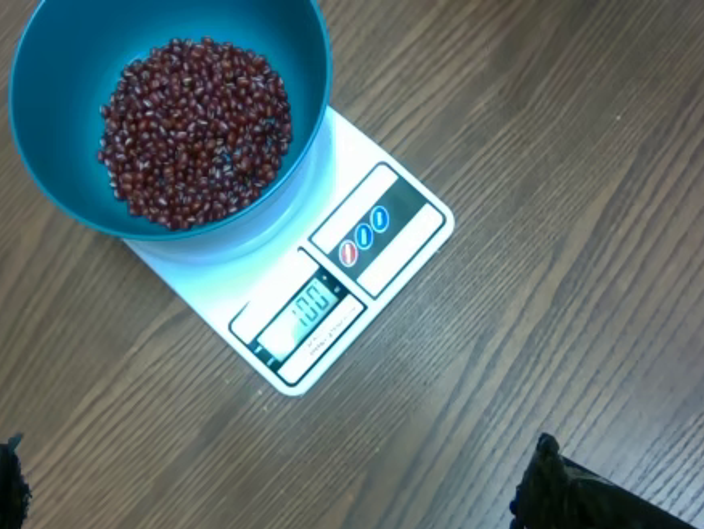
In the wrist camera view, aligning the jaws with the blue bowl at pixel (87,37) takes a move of 11.2 centimeters to the left and 7.2 centimeters up.
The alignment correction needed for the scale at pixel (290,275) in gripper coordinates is 0.6 centimeters to the right and 6.1 centimeters down.
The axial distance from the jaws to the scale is 22.2 centimeters.
